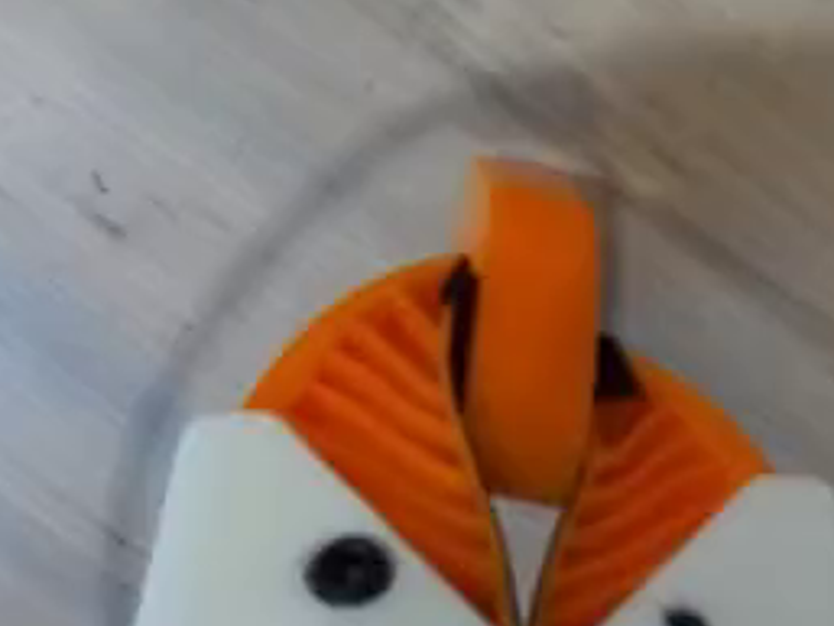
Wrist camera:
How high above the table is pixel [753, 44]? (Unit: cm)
0.0 centimeters.
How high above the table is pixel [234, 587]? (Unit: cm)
16.3 centimeters.
